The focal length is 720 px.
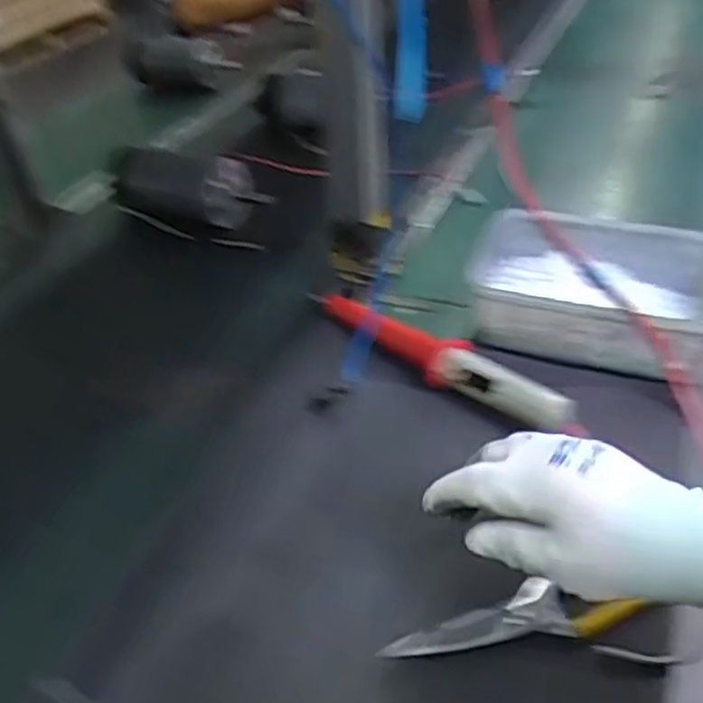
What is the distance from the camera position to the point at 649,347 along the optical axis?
56.8 centimetres

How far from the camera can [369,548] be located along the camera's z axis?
0.487 m

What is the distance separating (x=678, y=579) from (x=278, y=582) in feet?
0.805

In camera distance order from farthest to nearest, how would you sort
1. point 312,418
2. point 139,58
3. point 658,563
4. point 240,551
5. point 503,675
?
point 139,58 > point 312,418 > point 240,551 > point 503,675 > point 658,563

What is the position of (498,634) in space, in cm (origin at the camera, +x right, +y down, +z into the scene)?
(8.7, 16.8, 42.4)

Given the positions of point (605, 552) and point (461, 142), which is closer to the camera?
point (605, 552)

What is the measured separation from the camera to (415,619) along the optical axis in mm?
435

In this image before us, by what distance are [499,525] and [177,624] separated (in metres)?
0.214

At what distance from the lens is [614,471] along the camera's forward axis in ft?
1.168

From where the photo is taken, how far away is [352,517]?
0.510 m

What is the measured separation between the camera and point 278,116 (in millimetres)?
1185

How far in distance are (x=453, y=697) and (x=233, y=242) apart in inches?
22.55

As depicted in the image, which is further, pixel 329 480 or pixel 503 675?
pixel 329 480

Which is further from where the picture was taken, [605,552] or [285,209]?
[285,209]

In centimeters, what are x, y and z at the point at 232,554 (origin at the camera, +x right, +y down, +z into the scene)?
(-8.2, 14.0, 49.4)

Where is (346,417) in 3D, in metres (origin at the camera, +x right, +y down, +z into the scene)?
(-0.004, 0.053, 0.574)

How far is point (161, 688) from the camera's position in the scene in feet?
1.408

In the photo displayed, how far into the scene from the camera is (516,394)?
0.544 metres

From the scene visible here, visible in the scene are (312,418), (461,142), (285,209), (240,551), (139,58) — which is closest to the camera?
(240,551)

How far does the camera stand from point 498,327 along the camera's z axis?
0.625 metres

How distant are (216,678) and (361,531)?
0.436ft

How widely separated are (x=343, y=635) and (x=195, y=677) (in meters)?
0.093

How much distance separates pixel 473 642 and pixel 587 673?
0.215ft
